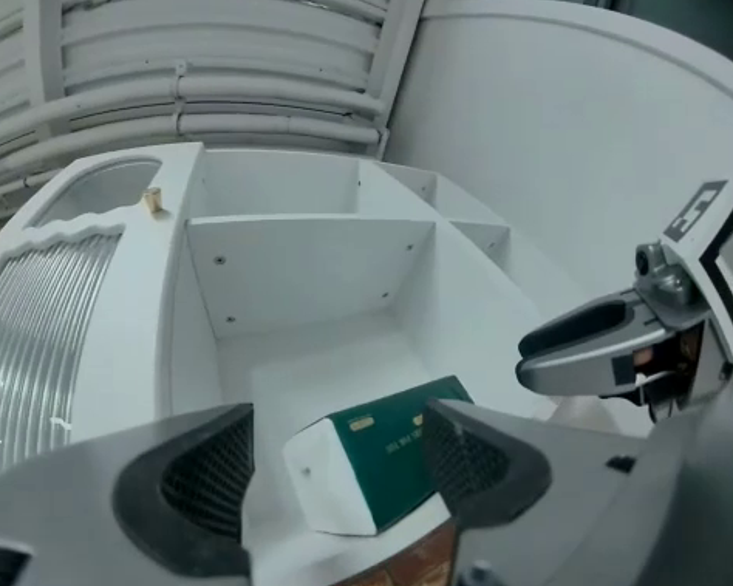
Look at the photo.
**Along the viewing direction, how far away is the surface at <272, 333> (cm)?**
Approximately 41.3 centimetres.

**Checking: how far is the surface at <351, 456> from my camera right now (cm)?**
Approximately 11.6 centimetres.

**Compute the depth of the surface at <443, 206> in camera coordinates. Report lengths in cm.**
Approximately 70.9 centimetres.

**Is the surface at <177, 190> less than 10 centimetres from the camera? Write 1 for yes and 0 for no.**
0

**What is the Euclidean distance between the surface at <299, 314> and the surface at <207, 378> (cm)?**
Approximately 20.4 centimetres.

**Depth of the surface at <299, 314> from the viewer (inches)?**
Approximately 16.4 inches.

